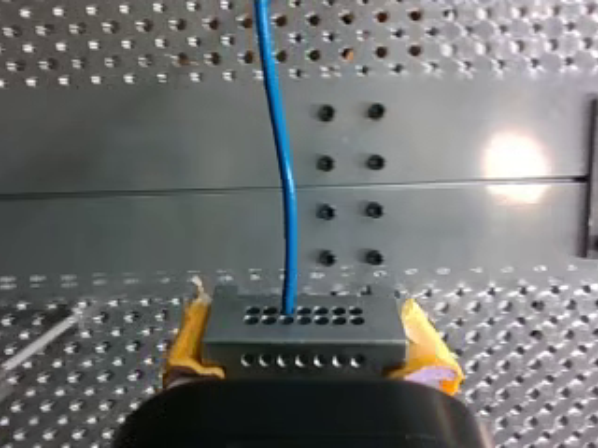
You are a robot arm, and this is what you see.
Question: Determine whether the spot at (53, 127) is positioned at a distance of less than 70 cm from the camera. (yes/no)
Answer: Yes.

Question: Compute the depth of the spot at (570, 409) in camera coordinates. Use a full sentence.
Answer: Relative to the camera, the spot at (570, 409) sits at a depth of 37.1 cm.

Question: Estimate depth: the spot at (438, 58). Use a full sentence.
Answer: Measured from the camera, the spot at (438, 58) is 34.0 cm away.

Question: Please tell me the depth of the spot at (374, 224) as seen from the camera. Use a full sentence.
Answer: The spot at (374, 224) appears at a camera distance of 35.4 cm.

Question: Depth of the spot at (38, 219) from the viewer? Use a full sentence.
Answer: The estimated depth of the spot at (38, 219) from the camera is 35.6 cm.

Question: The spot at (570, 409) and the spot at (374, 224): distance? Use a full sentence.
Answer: The spot at (570, 409) and the spot at (374, 224) sit about 18.1 cm from each other.

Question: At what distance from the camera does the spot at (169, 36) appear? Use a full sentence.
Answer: From the viewpoint of this photo, the spot at (169, 36) is 34.0 cm away.

